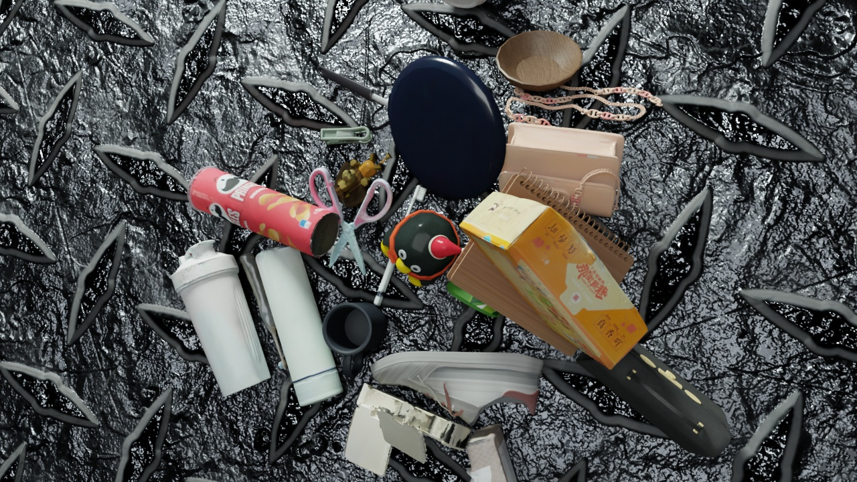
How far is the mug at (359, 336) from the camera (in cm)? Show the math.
Edge pixels: (352, 302), (352, 378)
Actual span parallel to the image plane ≈ 10.8 cm
Span in pixels = 378 − 302 = 76 px
Focal length ≈ 610 px
Depth = focal length × actual span ÷ span in pixels = 610 × 10.8 ÷ 76 = 86.7 cm
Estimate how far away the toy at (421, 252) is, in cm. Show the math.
Edge pixels: (397, 269), (450, 220)
Actual span parallel to the image plane ≈ 9.9 cm
Span in pixels = √((450 − 397)² + (269 − 220)²) = 72 px
Depth = focal length × actual span ÷ span in pixels = 610 × 9.9 ÷ 72 = 83.9 cm
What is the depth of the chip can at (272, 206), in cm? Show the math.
Edge pixels: (190, 181), (335, 239)
Actual span parallel to the image plane ≈ 22.8 cm
Span in pixels = √((335 − 190)² + (239 − 181)²) = 156 px
Depth = focal length × actual span ÷ span in pixels = 610 × 22.8 ÷ 156 = 89.2 cm
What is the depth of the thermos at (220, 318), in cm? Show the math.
Edge pixels: (194, 244), (255, 385)
Actual span parallel to the image plane ≈ 22.7 cm
Span in pixels = √((255 − 194)² + (385 − 244)²) = 154 px
Depth = focal length × actual span ÷ span in pixels = 610 × 22.7 ÷ 154 = 89.9 cm
